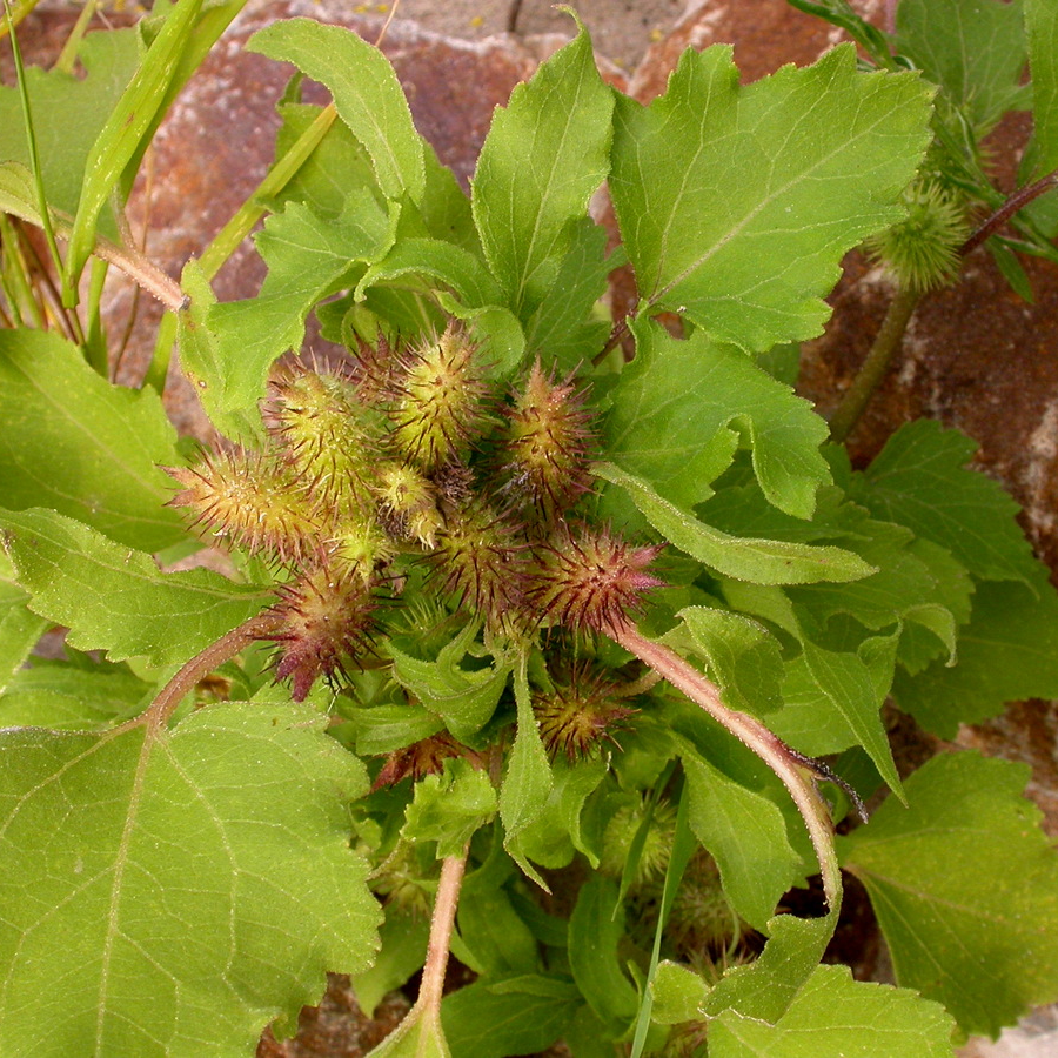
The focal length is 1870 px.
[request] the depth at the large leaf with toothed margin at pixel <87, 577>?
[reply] 275 mm.
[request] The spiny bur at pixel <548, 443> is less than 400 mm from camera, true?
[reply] Yes.
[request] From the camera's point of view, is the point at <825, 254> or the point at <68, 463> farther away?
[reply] The point at <68, 463>.
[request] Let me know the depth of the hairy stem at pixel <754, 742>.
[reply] 265 mm.
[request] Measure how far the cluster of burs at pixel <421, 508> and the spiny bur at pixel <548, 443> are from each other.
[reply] 20 mm.
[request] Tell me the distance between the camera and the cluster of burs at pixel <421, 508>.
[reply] 264 mm.
